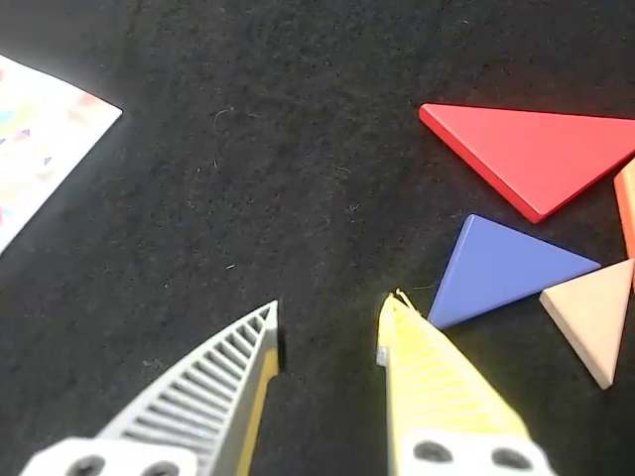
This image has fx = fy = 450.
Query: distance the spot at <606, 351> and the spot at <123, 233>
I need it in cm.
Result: 18.2 cm
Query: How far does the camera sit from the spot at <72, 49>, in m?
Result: 0.230 m
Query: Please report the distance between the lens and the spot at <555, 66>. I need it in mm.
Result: 199 mm
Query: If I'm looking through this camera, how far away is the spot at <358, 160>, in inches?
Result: 7.4 in
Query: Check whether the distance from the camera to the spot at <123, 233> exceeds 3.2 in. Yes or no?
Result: yes
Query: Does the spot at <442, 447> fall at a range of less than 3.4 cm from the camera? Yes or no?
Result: no
